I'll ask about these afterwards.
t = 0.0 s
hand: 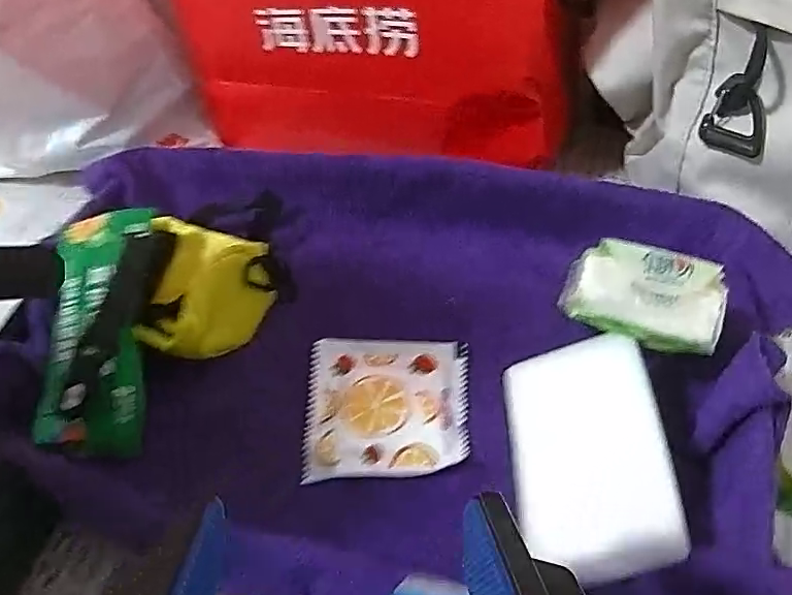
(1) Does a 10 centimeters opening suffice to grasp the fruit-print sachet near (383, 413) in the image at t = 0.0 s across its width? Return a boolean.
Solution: true
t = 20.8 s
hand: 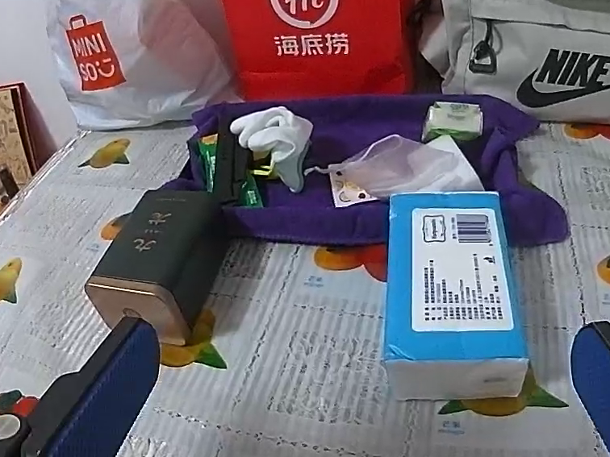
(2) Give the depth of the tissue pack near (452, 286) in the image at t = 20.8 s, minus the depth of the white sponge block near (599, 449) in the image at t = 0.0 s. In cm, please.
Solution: 13.6 centimeters
